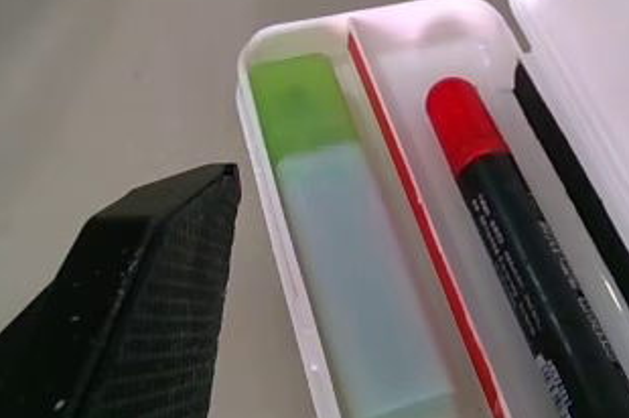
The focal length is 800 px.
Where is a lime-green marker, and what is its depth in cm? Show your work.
Pixel: (384, 360)
Edge pixels: (300, 263), (393, 229)
Size in pixels = √((393 − 300)² + (263 − 229)²) = 99 px
Real size ≈ 2.5 cm
Distance = focal length × real size ÷ size in pixels = 800 × 2.5 ÷ 99 = 20.2 cm
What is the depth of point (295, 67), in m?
0.236
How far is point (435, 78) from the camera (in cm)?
25.6
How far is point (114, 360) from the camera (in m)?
0.064
